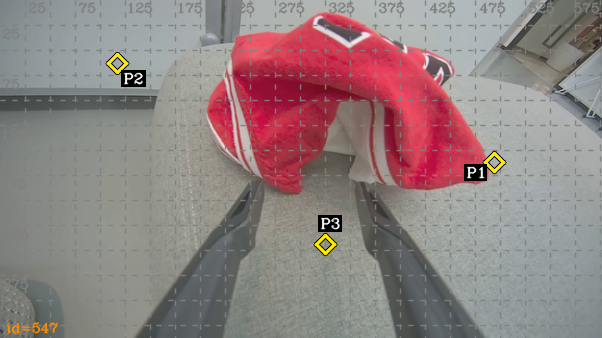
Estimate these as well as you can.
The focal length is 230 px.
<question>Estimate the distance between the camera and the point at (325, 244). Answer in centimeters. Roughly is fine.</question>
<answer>16 cm</answer>
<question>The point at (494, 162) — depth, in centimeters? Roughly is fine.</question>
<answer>28 cm</answer>
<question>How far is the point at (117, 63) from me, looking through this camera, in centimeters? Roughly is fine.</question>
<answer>52 cm</answer>
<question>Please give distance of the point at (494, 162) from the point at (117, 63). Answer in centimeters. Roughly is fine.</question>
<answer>75 cm</answer>
